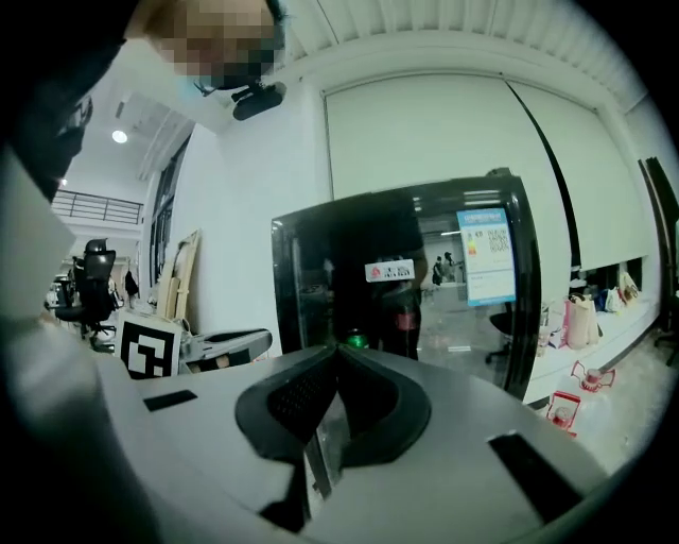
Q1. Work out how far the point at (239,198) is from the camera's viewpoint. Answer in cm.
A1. 103.7 centimeters

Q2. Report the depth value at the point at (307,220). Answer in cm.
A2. 22.9 centimeters

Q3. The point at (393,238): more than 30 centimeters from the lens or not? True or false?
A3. false

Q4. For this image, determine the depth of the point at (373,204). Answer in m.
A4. 0.195 meters

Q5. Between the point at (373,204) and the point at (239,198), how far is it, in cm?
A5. 124.8 centimeters

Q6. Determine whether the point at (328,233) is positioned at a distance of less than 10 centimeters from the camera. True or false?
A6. false

